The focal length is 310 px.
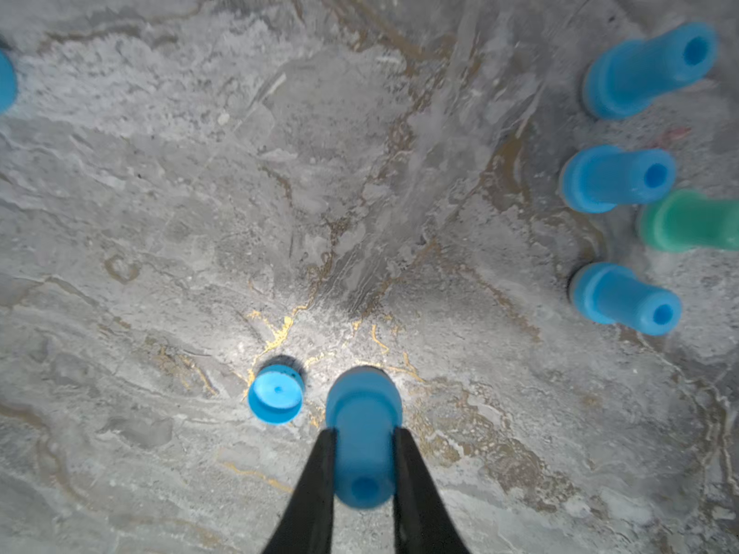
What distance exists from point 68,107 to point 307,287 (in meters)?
0.119

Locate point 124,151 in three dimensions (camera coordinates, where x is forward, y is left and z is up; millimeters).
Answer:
(130, 104, 50)

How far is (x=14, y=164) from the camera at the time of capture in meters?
0.128

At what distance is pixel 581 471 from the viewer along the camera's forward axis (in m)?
0.179

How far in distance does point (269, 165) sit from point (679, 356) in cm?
22.7

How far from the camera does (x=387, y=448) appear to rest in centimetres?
8.4

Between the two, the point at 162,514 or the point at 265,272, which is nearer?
the point at 265,272

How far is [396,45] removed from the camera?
128 mm

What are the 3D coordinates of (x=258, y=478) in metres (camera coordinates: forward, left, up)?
(0.167, 0.059, -0.100)

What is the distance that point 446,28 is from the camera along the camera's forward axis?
0.128 meters

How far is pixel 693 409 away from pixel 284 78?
26.3 cm

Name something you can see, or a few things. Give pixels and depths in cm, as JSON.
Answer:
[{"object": "single blue cap", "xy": [274, 394], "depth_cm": 15.4}, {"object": "green stamp", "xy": [706, 221], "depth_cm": 12.3}, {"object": "blue stamp", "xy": [362, 400], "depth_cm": 9.7}]

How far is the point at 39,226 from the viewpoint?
0.134m

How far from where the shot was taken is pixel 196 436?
159 millimetres

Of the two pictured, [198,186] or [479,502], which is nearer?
[198,186]

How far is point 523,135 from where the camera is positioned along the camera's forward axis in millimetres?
138

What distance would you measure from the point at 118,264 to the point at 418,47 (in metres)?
0.159
